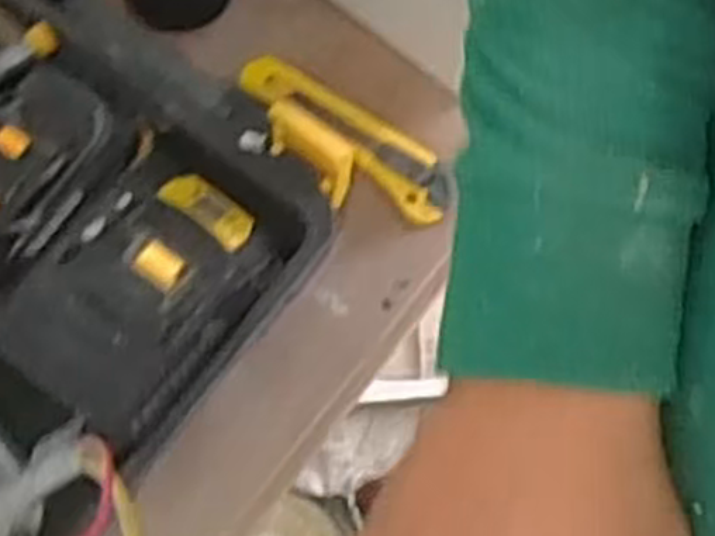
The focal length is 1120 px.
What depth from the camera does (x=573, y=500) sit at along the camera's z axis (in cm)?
27.5

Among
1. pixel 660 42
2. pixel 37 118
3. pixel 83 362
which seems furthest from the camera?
pixel 37 118

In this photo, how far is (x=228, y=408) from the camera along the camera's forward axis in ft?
2.074

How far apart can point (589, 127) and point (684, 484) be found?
9.7 cm

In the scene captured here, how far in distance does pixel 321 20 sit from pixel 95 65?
0.470ft

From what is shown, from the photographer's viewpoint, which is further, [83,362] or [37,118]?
[37,118]

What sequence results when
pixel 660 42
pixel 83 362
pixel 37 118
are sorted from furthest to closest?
1. pixel 37 118
2. pixel 83 362
3. pixel 660 42

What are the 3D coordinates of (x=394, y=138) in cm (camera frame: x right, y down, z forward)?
(2.3, -7.7, 65.6)

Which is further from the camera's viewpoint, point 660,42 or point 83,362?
point 83,362

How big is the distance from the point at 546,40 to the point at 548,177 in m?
0.035

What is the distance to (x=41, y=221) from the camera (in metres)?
0.606

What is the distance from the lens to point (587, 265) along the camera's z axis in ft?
0.902

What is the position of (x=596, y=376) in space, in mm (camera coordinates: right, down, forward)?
(60, 27, 274)

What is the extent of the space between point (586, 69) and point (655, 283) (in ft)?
0.187

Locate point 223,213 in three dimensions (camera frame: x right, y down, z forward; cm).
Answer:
(-7.0, -3.0, 60.6)

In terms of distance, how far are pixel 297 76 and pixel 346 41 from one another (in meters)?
0.042

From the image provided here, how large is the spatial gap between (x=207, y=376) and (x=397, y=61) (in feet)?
0.755

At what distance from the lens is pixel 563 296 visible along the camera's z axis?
0.276 m

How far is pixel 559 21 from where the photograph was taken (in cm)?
27.5

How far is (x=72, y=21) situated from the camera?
0.637 metres

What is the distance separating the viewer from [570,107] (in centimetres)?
27.3

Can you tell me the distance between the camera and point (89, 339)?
1.876 ft
